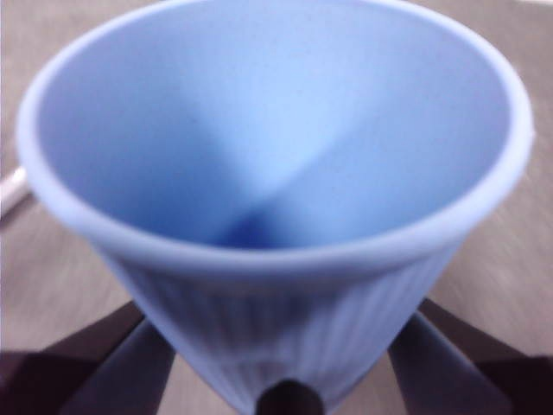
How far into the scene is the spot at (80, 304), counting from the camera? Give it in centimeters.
Approximately 23.5 centimetres
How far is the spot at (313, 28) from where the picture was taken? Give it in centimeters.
Approximately 9.4 centimetres
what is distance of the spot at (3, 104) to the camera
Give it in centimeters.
Approximately 36.7 centimetres
